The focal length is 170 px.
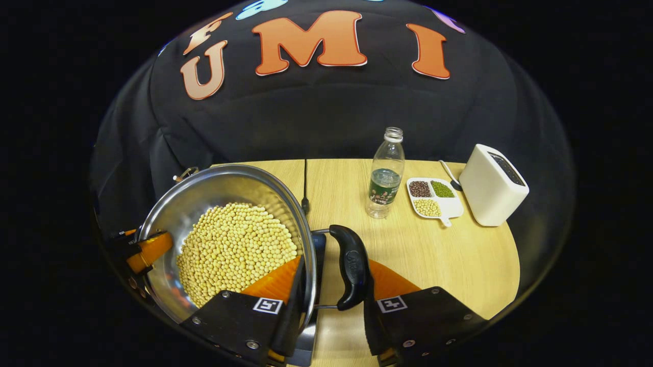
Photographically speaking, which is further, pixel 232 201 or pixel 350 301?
pixel 232 201

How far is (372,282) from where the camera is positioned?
94 millimetres

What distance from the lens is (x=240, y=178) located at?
0.19 meters

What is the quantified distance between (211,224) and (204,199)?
0.158 ft

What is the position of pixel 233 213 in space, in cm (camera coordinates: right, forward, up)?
(-14.2, 21.5, -4.4)

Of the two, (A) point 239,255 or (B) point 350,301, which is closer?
(B) point 350,301

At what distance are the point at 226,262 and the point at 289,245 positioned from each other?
0.09 meters

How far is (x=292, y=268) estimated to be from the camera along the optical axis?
118 millimetres

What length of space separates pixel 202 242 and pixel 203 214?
0.06 m

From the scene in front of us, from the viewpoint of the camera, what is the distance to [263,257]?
17.2 cm

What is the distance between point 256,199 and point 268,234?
6.0 cm

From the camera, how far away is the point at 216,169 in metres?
0.19

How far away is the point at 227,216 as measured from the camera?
0.21 m

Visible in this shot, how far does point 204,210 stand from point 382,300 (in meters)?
0.28

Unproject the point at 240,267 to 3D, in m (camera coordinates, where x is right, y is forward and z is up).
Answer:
(-0.108, 0.158, -0.113)

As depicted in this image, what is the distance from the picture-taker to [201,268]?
147mm

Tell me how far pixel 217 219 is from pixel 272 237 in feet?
0.34

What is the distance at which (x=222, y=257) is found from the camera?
165 millimetres

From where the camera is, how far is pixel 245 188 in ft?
0.68

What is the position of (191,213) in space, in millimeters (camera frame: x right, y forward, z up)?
(-228, 200, -49)
